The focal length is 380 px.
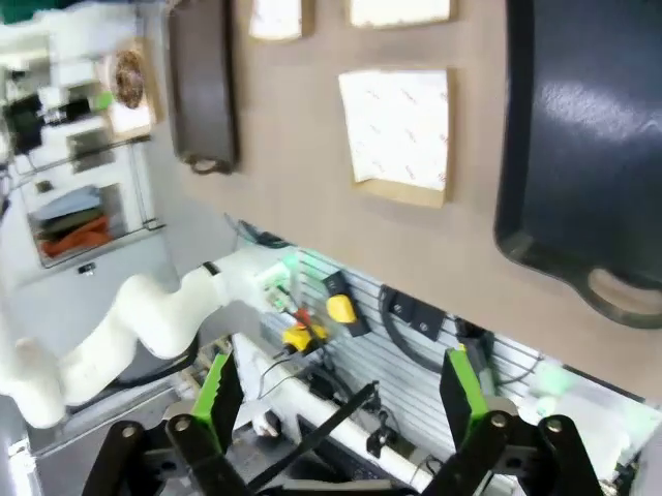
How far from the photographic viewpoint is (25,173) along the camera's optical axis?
8.737 ft

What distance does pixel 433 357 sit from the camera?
680mm

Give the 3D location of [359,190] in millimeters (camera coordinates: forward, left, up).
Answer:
(445, -28, 79)

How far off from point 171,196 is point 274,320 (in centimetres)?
258.8

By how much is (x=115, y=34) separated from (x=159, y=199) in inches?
74.94

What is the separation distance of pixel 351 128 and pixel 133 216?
3783 mm

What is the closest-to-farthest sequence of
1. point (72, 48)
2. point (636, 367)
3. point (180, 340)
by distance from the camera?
point (636, 367)
point (180, 340)
point (72, 48)

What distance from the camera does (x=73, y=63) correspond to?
2.778 m

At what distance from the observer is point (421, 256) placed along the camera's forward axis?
1.458ft

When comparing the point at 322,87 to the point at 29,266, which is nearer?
the point at 322,87

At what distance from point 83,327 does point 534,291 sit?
4219mm

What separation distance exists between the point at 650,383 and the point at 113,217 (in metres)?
4.092

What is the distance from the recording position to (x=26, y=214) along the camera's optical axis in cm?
271.0

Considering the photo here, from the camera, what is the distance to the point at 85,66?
2872mm

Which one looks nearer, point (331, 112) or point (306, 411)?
point (331, 112)

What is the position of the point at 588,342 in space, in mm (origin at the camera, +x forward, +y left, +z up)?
(318, -259, -88)

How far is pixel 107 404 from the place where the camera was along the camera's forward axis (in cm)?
314.9

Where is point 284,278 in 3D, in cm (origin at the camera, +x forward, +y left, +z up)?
(91.6, 12.5, -5.4)

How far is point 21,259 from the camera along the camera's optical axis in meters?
2.740

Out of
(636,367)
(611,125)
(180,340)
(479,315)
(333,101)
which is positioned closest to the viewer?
(611,125)

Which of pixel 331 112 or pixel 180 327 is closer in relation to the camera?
pixel 331 112

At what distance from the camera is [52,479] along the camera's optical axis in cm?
219.1

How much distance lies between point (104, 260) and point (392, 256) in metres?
3.783
